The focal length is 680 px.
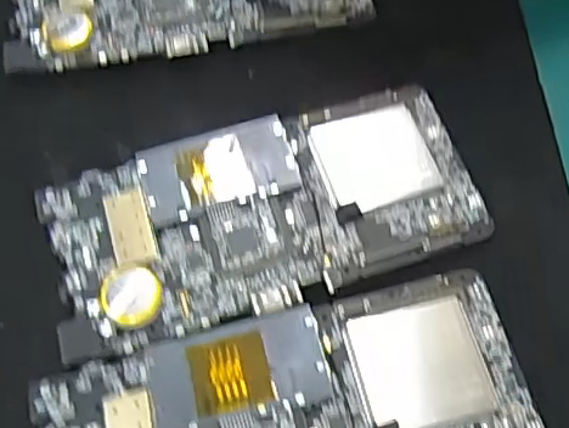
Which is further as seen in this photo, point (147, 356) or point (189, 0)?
point (189, 0)

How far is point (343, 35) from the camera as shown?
0.298m

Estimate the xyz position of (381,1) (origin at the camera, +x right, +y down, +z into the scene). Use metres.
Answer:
(0.043, -0.095, 0.303)

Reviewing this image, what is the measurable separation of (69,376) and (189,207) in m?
0.071

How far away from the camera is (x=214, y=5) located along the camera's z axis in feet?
0.987

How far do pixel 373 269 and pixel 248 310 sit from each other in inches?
1.84

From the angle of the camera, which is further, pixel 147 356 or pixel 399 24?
pixel 399 24

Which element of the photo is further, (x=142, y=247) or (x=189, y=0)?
(x=189, y=0)

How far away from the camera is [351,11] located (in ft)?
0.989

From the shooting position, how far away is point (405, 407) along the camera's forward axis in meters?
0.214

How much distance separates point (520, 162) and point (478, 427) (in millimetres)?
106

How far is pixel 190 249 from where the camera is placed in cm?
24.7

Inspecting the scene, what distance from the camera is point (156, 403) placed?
0.219 m

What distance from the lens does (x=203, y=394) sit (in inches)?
8.65

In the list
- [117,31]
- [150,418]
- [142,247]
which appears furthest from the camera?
[117,31]

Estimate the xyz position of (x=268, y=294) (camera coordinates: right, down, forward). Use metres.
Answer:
(-0.006, 0.028, 0.236)

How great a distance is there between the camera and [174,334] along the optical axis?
23.1 cm

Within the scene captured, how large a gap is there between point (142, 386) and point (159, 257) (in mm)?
46

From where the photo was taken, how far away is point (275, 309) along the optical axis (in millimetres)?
234

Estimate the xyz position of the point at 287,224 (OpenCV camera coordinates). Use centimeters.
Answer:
(0.1, 0.4, 25.1)

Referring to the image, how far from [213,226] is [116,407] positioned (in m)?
0.071

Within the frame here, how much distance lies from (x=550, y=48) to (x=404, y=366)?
198 mm

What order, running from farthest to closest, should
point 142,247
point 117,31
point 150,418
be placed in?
1. point 117,31
2. point 142,247
3. point 150,418
